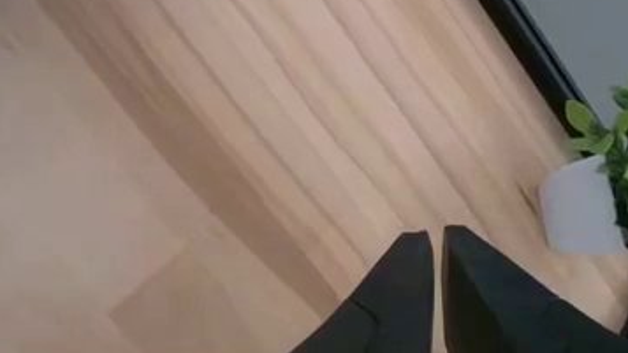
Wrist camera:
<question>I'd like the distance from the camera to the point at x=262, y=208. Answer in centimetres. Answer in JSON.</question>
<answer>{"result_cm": 31.7}</answer>
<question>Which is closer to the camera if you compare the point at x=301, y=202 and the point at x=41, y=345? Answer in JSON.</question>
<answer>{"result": "point at x=41, y=345"}</answer>
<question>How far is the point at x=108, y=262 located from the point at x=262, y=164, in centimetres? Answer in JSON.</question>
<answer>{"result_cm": 9.3}</answer>
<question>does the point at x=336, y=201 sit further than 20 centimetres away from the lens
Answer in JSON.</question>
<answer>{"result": true}</answer>
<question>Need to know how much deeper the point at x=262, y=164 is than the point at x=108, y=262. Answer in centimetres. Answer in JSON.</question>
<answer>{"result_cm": 4.6}</answer>
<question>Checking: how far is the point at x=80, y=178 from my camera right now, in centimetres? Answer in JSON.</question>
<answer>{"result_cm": 27.9}</answer>
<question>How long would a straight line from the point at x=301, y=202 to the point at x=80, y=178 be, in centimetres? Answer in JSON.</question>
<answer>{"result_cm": 11.3}</answer>
